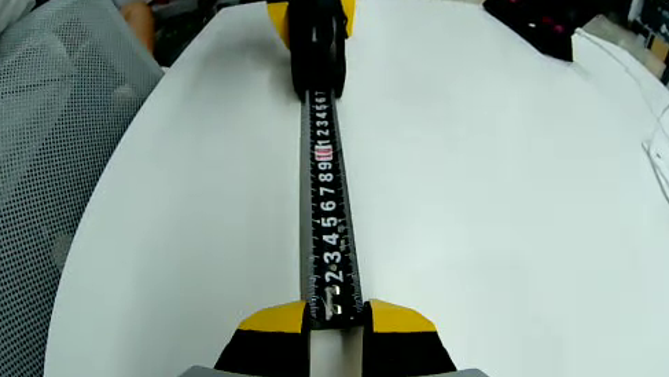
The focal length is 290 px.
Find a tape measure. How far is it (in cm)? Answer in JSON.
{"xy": [331, 285], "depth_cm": 12.1}
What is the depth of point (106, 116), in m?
0.23
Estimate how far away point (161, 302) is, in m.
0.12
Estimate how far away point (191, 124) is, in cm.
21.6
